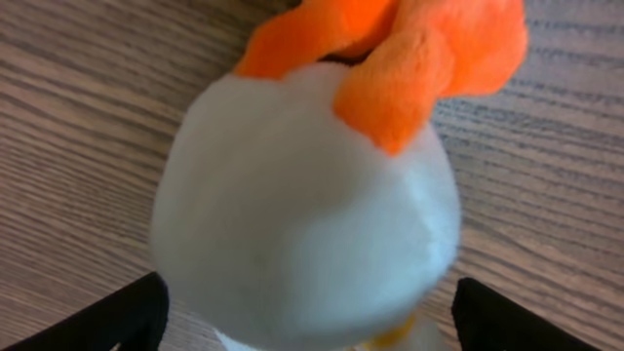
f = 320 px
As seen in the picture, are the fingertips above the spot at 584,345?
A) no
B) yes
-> B
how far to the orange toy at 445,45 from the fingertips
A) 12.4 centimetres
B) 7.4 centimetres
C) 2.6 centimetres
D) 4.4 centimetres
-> B
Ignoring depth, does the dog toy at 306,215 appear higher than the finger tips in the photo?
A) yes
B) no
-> A
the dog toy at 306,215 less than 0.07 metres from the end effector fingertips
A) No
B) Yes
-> B
